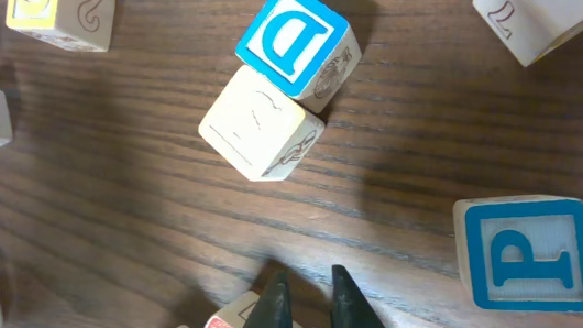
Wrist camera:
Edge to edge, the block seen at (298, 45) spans 3.9 cm.
